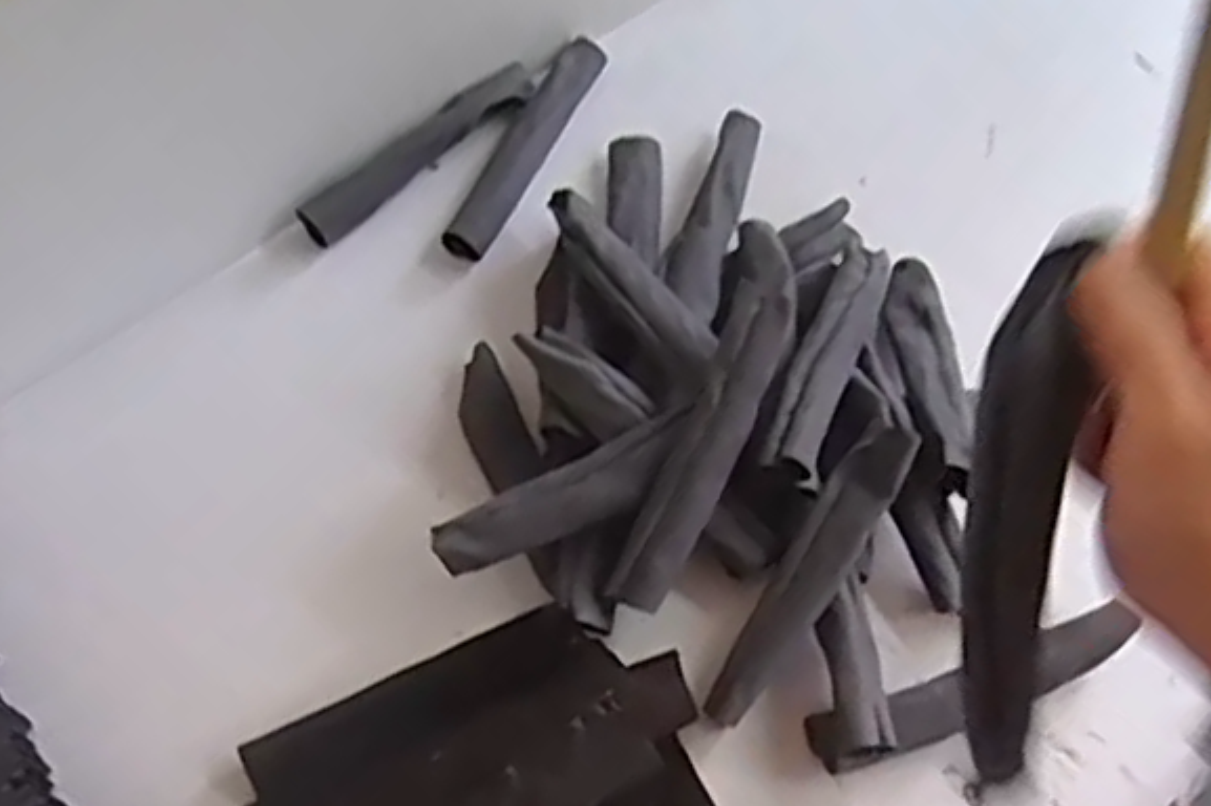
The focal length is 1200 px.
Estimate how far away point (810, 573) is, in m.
0.648
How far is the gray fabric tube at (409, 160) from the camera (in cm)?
79.6
